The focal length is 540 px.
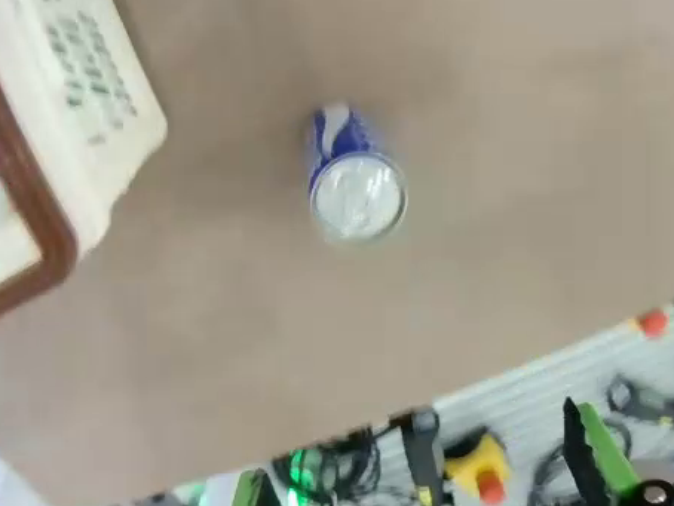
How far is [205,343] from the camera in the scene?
1.571 feet

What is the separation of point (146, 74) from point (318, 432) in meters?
0.383

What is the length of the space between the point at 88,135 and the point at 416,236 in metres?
0.278

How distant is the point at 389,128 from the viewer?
1.301 ft

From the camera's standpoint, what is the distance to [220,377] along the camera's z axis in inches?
19.66

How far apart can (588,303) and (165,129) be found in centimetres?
41.3

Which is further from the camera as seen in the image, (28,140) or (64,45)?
(64,45)

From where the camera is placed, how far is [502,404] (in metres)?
0.729

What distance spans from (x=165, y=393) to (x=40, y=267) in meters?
0.335

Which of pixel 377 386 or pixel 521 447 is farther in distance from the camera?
pixel 521 447

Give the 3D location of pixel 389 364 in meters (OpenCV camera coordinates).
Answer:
(0.050, 0.106, 0.505)

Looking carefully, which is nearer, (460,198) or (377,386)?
(460,198)

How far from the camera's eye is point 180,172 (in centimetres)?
40.2

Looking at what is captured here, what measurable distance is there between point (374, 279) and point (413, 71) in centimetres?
17.8

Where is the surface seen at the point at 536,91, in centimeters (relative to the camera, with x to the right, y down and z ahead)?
(15.2, -12.8, 38.6)

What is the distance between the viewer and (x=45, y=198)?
19.2cm

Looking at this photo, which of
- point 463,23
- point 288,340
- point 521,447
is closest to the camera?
point 463,23

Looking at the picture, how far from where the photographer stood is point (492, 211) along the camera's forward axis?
43.5 centimetres

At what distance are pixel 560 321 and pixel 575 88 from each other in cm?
23.0

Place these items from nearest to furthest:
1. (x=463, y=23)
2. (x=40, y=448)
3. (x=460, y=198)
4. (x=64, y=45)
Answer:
1. (x=64, y=45)
2. (x=463, y=23)
3. (x=460, y=198)
4. (x=40, y=448)

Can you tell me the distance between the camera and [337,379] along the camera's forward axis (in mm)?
508

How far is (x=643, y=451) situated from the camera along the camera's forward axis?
0.808 m

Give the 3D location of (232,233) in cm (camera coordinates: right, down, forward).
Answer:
(-8.5, -1.6, 43.0)
